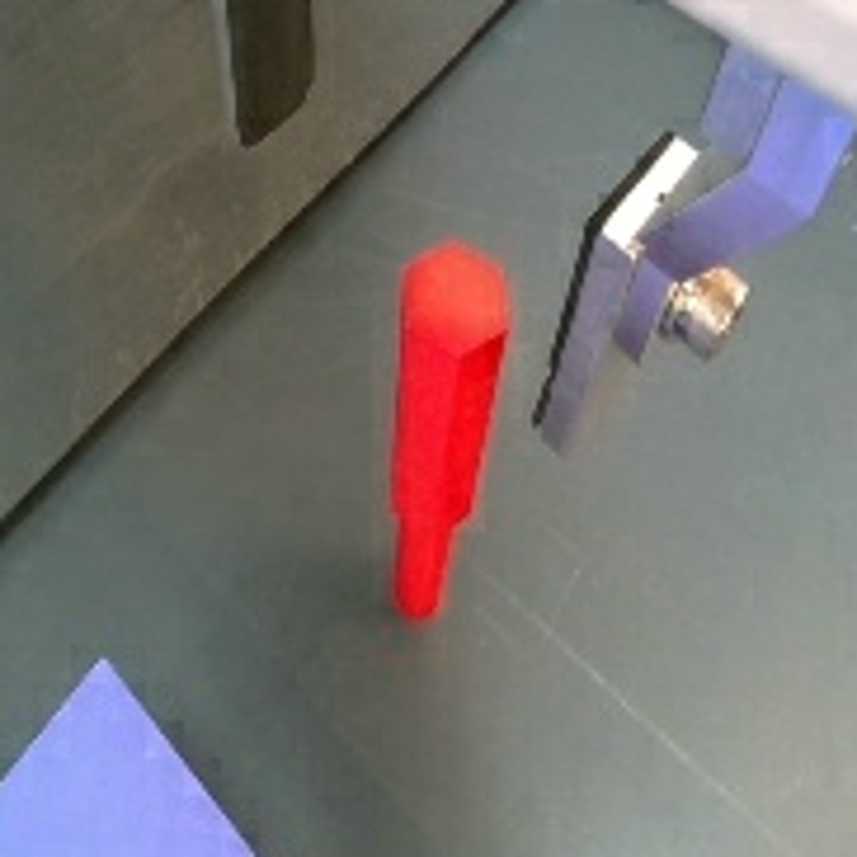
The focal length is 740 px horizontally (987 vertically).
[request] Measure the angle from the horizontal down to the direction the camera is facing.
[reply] 56°
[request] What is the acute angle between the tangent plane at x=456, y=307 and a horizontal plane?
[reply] 4°
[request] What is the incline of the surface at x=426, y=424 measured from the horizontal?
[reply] 90°
